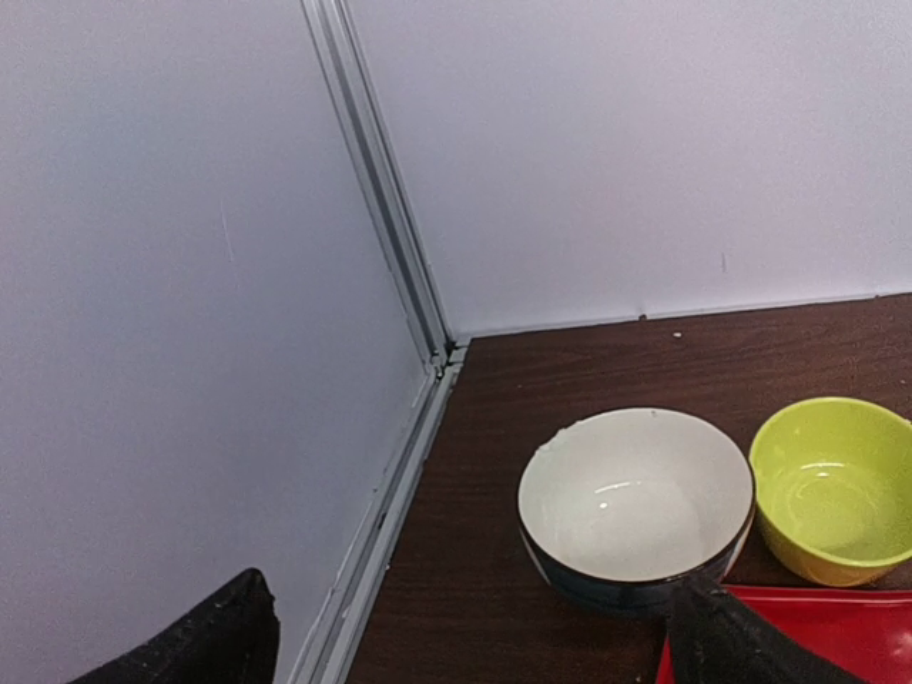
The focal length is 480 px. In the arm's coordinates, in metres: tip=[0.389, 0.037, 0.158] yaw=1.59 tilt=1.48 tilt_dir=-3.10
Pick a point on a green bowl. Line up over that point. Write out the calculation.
Green bowl: at (831, 459)
Spot straight below the gripper: below the picture
Error right in the picture ≈ 0.192 m
Error up in the picture ≈ 0.114 m
Picture right, in the arm's axes = (cos(yaw), sin(yaw)) = (cos(1.59), sin(1.59)) = (-0.019, 1.000)
Picture up, in the arm's axes = (-sin(yaw), cos(yaw)) = (-1.000, -0.019)
Move = error right × picture right + error up × picture up = 0.192 × (-0.019, 1.000) + 0.114 × (-1.000, -0.019) = (-0.118, 0.190) m
Target = tip + move = (0.389, 0.037) + (-0.118, 0.190) = (0.271, 0.227) m
Length of the move = √((-0.118)² + 0.190²) = 0.224 m
Lined up before the move (within 0.02 m)? 0.224 ≥ 0.02, so no
